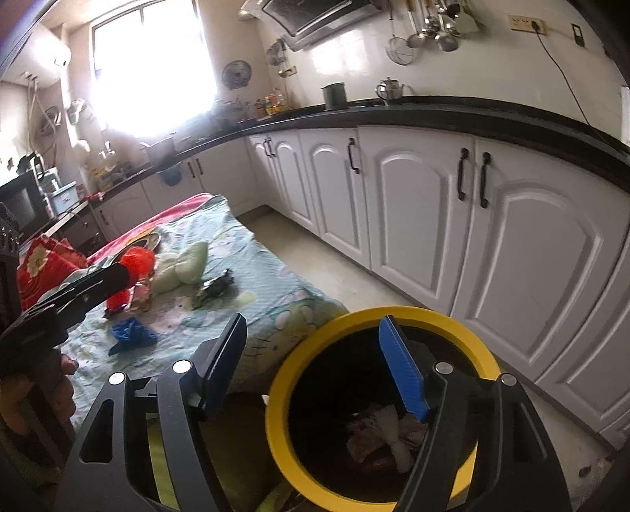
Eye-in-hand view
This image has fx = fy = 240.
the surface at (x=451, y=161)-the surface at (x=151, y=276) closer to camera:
The surface at (x=151, y=276)
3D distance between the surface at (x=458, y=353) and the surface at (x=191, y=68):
2.592 metres
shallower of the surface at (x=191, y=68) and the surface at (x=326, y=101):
The surface at (x=326, y=101)
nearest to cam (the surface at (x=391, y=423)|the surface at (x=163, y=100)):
The surface at (x=391, y=423)
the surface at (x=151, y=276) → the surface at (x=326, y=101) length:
1.238 metres
